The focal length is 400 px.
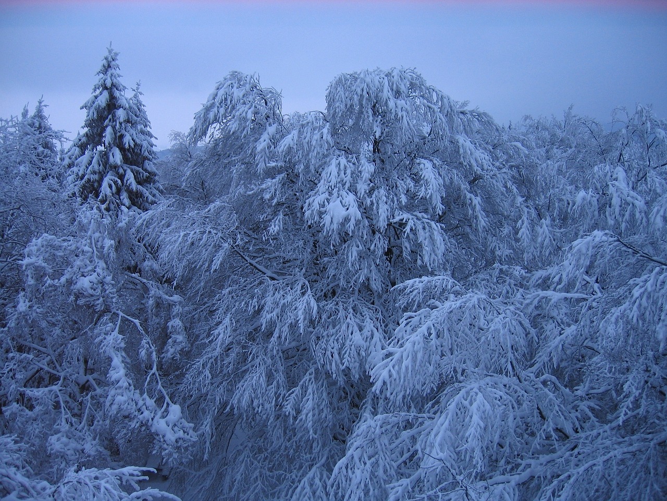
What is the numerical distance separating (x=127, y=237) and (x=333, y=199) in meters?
3.51

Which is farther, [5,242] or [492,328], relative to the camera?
[5,242]

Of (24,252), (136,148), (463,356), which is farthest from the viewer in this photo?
(136,148)

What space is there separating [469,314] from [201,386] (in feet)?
13.8

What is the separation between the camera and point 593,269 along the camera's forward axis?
353 cm

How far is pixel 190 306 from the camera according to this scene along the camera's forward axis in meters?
7.09

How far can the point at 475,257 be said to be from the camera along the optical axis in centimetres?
694

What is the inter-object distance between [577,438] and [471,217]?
145 inches

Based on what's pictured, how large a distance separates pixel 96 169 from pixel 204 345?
8.00 metres

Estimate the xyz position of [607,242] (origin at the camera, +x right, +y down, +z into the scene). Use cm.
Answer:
(209, -6, 307)

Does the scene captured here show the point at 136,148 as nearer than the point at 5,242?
No

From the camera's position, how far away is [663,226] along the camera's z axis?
3396 mm

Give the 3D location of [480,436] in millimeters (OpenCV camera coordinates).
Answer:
(1156, 1455, 3160)

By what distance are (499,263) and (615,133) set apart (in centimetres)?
483

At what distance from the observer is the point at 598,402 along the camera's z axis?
3.64 metres

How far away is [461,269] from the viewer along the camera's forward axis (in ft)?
22.3

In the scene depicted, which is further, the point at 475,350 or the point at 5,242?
the point at 5,242

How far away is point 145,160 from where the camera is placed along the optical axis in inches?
510

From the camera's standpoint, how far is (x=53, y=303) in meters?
5.16

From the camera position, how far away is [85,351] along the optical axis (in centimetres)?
545

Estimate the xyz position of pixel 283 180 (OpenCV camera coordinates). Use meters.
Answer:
(-0.81, -1.13, 6.51)

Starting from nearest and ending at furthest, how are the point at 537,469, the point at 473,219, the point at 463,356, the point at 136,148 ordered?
the point at 537,469, the point at 463,356, the point at 473,219, the point at 136,148

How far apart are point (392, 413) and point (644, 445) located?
6.79 feet
